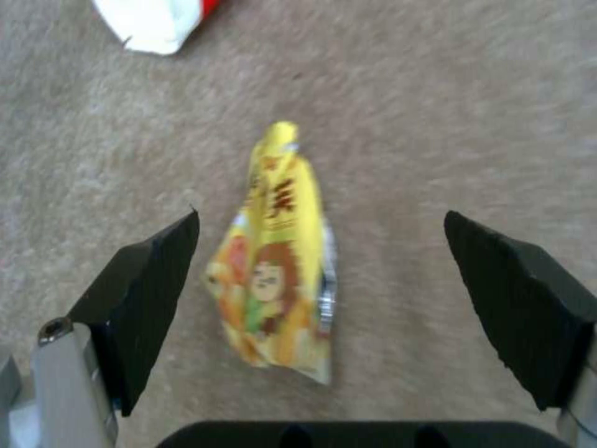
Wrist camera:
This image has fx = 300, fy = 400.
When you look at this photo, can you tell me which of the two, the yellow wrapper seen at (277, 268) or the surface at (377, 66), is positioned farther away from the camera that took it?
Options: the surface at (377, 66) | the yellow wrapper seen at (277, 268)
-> the surface at (377, 66)
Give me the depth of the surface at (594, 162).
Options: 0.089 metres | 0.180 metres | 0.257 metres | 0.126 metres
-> 0.180 metres
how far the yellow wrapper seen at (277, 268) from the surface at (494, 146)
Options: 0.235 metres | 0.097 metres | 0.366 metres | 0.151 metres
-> 0.151 metres
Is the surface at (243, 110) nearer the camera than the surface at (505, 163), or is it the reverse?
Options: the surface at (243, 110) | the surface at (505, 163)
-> the surface at (505, 163)
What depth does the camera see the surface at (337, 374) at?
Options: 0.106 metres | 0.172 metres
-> 0.172 metres
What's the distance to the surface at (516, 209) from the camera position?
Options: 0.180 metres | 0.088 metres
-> 0.180 metres
